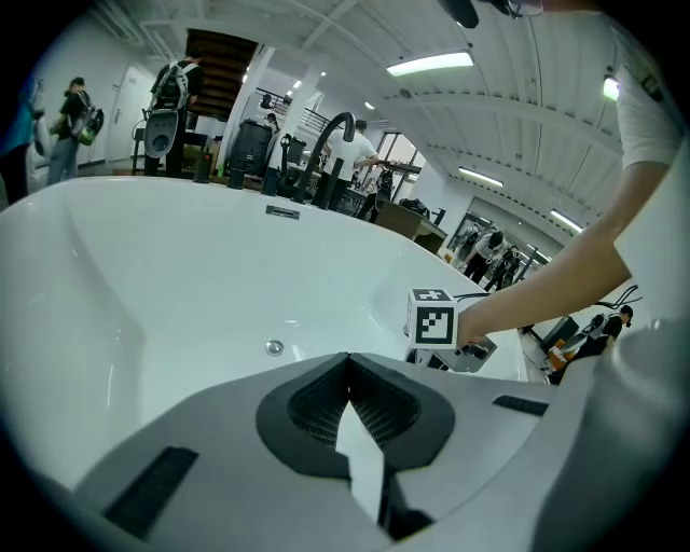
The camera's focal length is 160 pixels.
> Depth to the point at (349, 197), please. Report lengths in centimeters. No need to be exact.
328 cm
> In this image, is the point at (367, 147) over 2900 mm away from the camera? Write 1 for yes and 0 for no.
0
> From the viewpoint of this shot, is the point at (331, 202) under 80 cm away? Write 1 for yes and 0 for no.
0
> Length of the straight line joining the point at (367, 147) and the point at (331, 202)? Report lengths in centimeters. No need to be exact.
86 cm
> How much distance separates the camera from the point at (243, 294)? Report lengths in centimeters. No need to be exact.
49 cm
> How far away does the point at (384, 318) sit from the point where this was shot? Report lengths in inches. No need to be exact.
34 in
